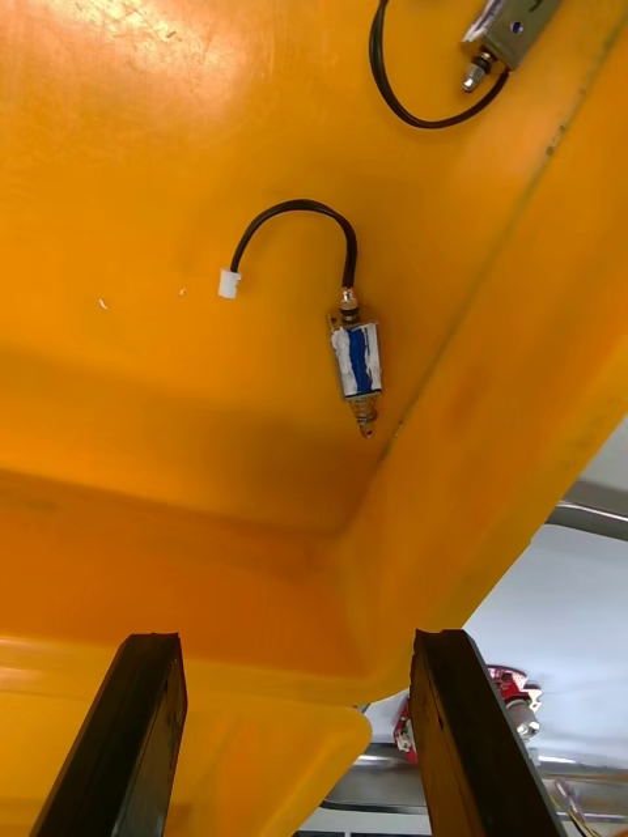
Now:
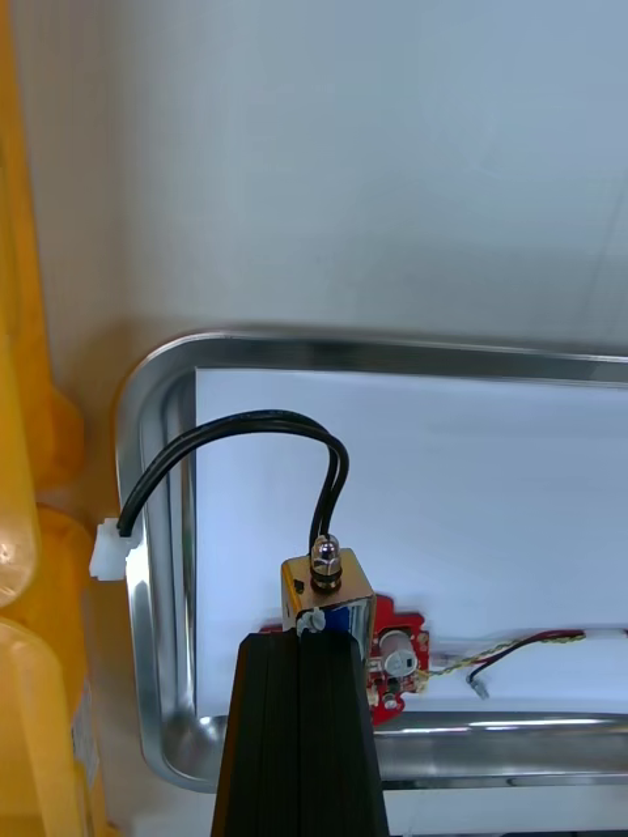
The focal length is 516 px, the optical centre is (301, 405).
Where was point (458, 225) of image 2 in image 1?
out of view
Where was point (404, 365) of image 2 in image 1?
out of view
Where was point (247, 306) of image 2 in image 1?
hidden
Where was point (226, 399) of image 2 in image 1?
hidden
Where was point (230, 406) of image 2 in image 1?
hidden
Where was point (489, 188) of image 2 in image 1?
out of view
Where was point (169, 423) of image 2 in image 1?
hidden
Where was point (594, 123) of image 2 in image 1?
out of view
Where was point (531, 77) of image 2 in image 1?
out of view
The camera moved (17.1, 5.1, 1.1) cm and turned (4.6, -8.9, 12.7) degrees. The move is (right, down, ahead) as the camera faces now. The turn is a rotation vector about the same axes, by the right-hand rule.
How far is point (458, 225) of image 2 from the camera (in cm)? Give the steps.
Match in image 1: out of view, so can't triangulate
Estimated depth ≈ 19.0 cm
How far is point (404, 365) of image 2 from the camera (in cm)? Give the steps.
Match in image 1: out of view, so can't triangulate
Estimated depth ≈ 17.8 cm
